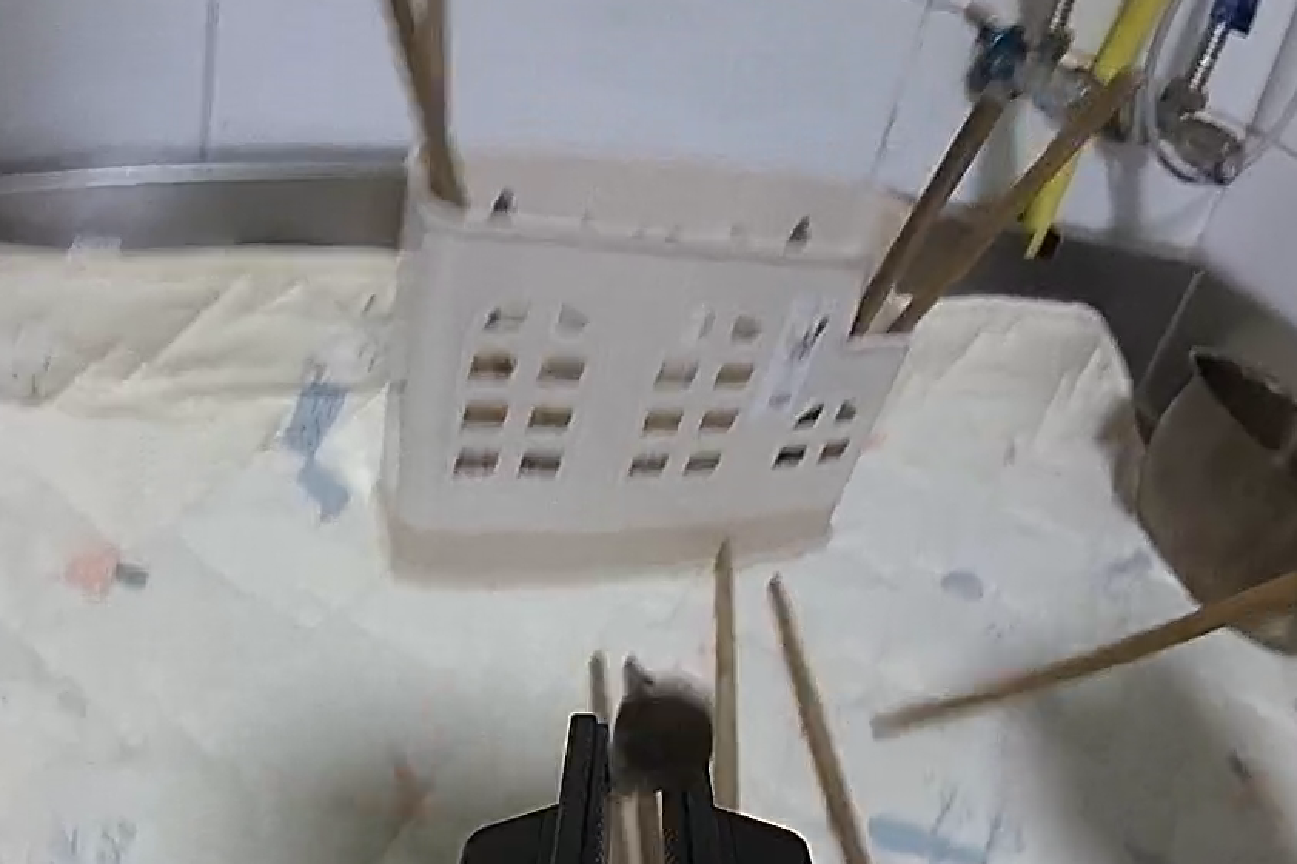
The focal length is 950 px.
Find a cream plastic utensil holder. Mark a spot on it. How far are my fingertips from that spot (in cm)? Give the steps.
Where the fingertips would meet: pixel (635, 752), depth ≈ 13.1 cm
Cream plastic utensil holder: pixel (641, 375), depth ≈ 31.1 cm
Ahead = object depth - fingertip depth = 31.1 - 13.1 = 18.0 cm
Right of the fingertips ≈ 0.2 cm
Down from the fingertips ≈ -7.8 cm
Straight-line distance = √(ahead² + right² + down²) = √(18.0² + 0.2² + (-7.8)²) = 19.6 cm
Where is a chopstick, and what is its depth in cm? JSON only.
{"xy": [786, 618], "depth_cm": 36.8}
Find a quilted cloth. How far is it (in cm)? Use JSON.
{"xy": [68, 689], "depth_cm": 26.3}
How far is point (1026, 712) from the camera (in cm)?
35.7
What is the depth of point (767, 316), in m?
0.31
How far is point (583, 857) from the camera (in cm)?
8.9
